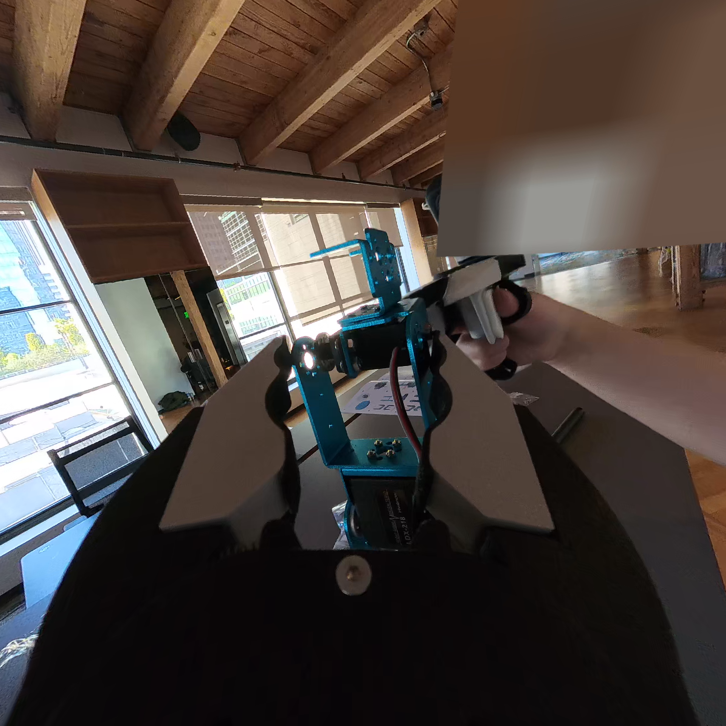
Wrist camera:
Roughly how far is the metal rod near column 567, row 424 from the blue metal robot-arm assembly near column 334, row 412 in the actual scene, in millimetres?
It's about 480 mm.
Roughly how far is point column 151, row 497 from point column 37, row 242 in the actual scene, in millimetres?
It's about 3810 mm.
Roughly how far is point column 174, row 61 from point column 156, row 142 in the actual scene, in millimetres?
It's about 891 mm.
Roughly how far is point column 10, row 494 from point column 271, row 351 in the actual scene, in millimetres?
It's about 3713 mm.
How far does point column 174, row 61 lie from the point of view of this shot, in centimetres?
Somewhere near 218 cm.
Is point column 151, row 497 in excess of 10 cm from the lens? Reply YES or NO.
NO
